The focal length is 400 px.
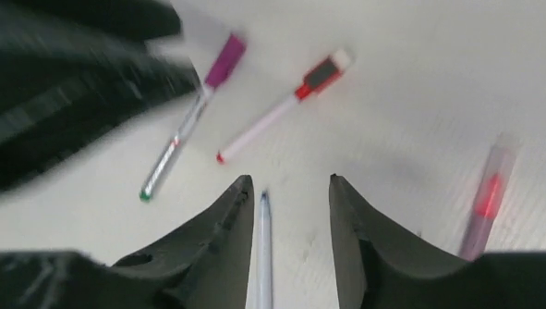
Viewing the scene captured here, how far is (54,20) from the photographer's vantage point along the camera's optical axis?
0.16 m

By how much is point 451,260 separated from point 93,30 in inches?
6.46

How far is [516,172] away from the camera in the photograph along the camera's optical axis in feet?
0.72

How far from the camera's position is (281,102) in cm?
27.3

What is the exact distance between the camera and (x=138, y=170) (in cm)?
31.8

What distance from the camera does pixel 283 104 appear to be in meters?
0.27

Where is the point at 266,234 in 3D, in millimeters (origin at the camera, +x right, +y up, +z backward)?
(-4, -55, -278)

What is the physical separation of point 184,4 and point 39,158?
202mm

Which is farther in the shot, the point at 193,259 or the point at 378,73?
the point at 378,73

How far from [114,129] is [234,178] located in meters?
0.14

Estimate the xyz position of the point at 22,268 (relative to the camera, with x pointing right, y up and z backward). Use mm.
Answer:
(-22, -10, -36)

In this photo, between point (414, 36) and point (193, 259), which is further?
point (414, 36)

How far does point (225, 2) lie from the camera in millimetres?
290

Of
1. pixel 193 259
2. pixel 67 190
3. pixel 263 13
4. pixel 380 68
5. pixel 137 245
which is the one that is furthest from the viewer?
pixel 67 190

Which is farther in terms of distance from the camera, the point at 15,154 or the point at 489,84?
the point at 489,84

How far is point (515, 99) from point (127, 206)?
282mm

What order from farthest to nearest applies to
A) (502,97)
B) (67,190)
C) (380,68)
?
(67,190), (380,68), (502,97)

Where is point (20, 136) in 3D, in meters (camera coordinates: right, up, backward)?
(-0.082, 0.006, -0.135)

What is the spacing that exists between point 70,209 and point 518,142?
337mm

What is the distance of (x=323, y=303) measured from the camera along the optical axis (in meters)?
0.26

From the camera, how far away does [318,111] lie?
0.26 meters

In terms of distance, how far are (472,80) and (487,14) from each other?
0.132 ft

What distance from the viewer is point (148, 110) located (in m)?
0.15
